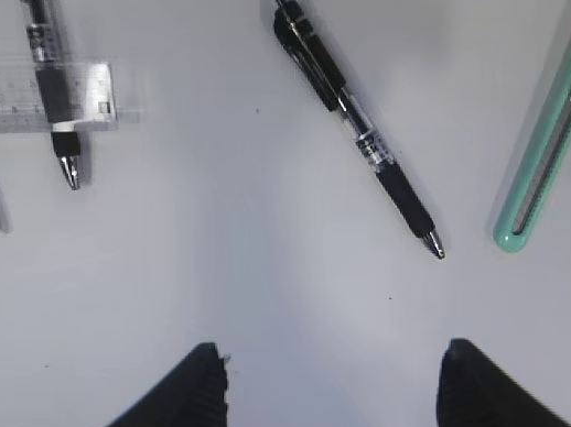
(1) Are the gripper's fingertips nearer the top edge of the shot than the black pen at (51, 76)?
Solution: No.
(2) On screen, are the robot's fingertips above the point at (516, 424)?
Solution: Yes.
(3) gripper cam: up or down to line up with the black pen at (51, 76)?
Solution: Up in the wrist-cam view.
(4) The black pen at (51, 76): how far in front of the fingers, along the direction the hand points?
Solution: About 6.1 inches, forward only.
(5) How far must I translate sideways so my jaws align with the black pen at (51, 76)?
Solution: 4.7 inches to the left or so.
